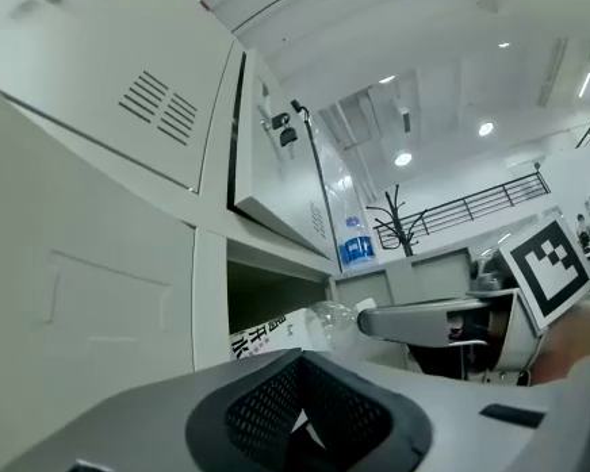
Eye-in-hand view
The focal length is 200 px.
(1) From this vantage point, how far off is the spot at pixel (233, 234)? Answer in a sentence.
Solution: The distance from the camera to the spot at pixel (233, 234) is 18.1 cm.
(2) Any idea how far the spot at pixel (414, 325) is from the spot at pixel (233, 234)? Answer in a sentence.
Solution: Measured point to point, the spot at pixel (414, 325) and the spot at pixel (233, 234) are 17.1 cm apart.
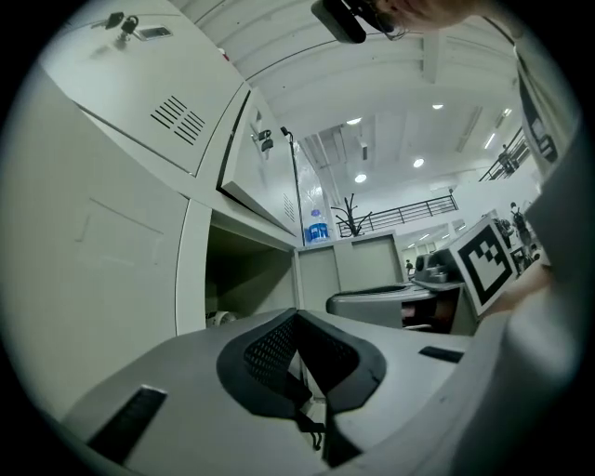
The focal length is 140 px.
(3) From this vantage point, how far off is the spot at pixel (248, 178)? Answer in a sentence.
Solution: The distance from the camera to the spot at pixel (248, 178) is 19.7 cm.
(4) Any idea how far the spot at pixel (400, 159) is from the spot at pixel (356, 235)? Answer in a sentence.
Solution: Measured point to point, the spot at pixel (400, 159) and the spot at pixel (356, 235) are 509.0 cm apart.
